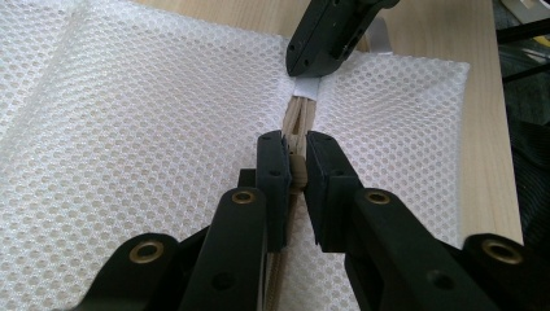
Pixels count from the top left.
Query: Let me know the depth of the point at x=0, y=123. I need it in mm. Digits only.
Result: 117
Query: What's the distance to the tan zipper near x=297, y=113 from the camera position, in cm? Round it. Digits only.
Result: 14
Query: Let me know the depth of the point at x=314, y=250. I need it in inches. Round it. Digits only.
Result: 5
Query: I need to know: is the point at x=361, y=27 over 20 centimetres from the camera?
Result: No.
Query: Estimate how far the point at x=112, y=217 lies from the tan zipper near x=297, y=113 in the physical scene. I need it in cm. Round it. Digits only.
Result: 9
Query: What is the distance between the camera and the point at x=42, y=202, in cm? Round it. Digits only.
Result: 11
